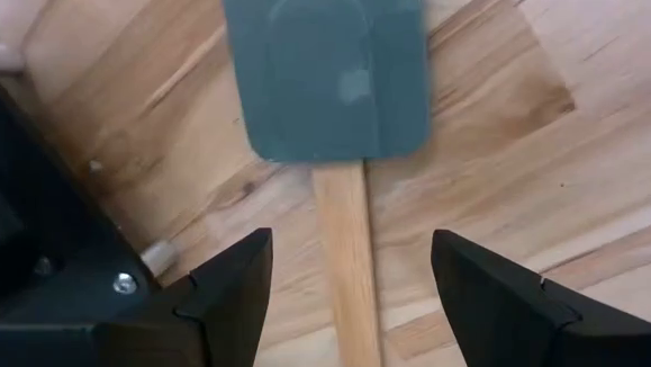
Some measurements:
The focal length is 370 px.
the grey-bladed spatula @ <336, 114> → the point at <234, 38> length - 43 mm
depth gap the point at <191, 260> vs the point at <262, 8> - 48 mm
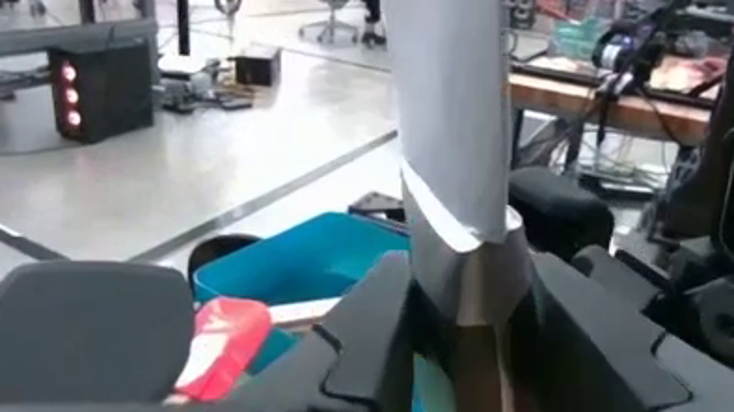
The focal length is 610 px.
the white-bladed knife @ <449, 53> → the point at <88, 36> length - 3646 mm
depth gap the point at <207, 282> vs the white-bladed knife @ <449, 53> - 457 mm
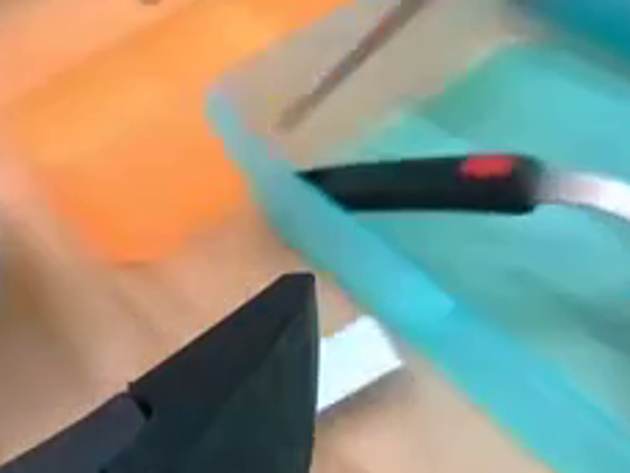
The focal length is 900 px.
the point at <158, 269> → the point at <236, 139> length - 71 mm
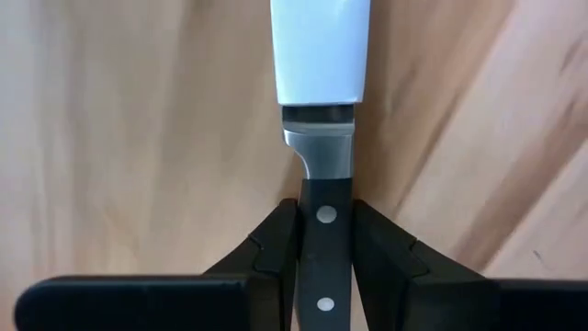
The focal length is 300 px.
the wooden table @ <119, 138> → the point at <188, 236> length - 39 mm
